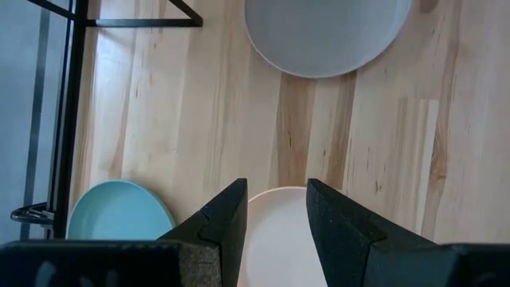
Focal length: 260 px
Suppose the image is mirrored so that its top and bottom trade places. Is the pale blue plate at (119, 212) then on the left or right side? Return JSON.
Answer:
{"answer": "left"}
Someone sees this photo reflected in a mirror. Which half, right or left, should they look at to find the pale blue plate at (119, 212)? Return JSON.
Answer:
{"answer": "right"}
